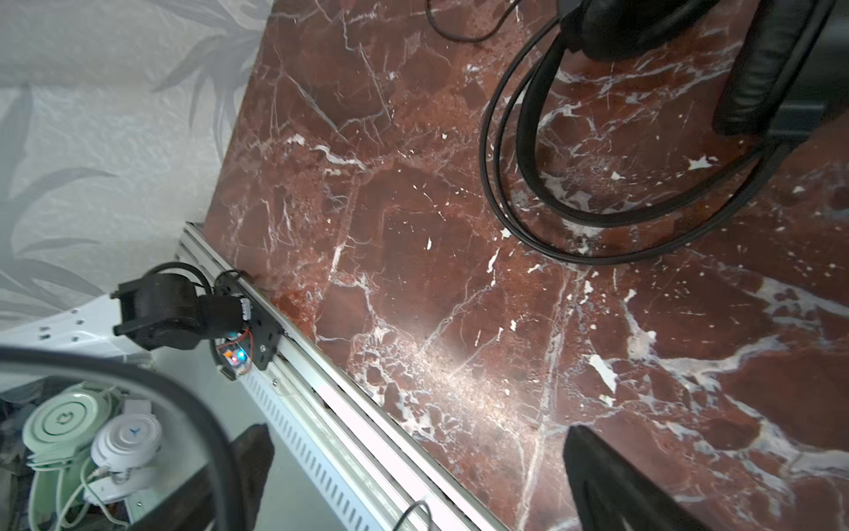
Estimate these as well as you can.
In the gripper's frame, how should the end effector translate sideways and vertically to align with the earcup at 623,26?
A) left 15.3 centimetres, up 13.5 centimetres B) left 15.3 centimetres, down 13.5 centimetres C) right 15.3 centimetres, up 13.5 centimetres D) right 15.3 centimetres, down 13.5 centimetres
C
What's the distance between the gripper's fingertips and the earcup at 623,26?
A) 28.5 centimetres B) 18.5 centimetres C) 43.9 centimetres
A
